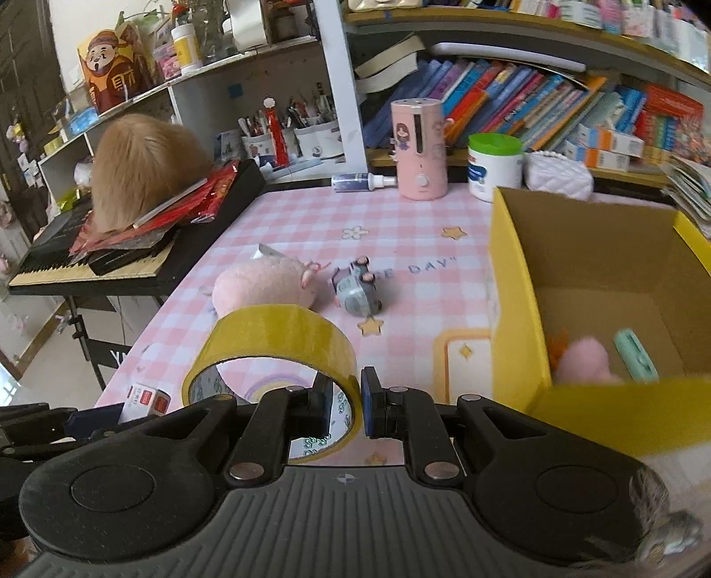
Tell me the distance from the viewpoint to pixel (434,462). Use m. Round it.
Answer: ~0.06 m.
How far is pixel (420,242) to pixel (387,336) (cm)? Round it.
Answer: ~17 cm.
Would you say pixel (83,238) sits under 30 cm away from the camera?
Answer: Nope.
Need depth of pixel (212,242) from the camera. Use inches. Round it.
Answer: ~21 in.
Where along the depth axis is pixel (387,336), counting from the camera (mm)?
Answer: ~323 mm.
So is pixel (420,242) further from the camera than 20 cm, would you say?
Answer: Yep.
